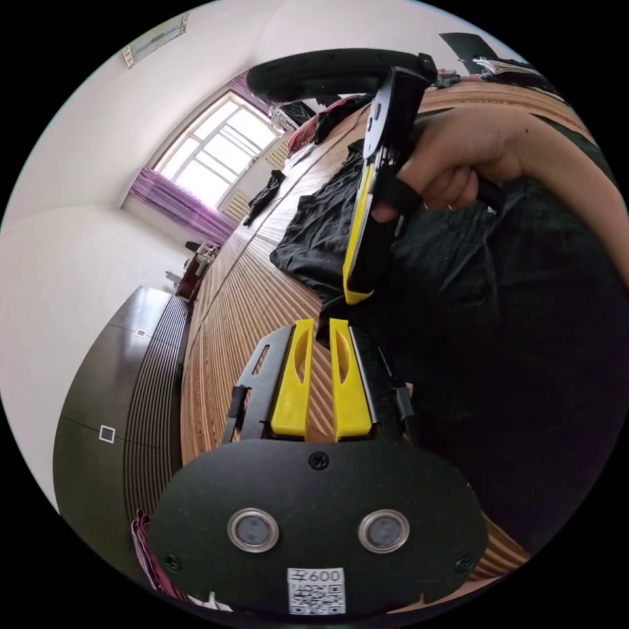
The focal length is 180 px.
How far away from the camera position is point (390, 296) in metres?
0.23

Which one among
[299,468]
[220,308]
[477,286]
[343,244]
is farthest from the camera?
[220,308]

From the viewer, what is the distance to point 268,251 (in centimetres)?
61.7

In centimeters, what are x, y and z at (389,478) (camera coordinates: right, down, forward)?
(2.2, 4.7, 4.1)

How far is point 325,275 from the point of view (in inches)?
12.69

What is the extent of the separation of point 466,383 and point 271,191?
56.44 inches

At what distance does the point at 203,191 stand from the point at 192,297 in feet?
11.96

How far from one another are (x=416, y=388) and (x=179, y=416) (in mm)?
1438

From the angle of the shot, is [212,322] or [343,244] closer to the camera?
[343,244]

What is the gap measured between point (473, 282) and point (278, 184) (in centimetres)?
151.5

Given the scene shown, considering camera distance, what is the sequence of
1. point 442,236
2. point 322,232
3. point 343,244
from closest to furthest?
1. point 442,236
2. point 343,244
3. point 322,232

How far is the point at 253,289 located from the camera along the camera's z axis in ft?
1.86

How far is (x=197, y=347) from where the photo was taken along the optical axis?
33.01 inches

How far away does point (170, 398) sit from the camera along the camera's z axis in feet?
3.31

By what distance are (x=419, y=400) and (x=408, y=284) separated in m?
0.14

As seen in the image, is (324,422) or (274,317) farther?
(274,317)

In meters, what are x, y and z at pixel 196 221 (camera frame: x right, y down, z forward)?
(-3.258, -2.655, 3.891)

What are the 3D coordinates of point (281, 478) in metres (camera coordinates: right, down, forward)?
(-0.011, 0.047, 0.042)

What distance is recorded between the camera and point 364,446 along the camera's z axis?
0.166ft

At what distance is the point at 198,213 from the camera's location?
150.95 inches

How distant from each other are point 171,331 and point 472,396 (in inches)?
86.67

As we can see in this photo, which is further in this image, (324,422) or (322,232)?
(322,232)

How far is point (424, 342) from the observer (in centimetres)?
18.4
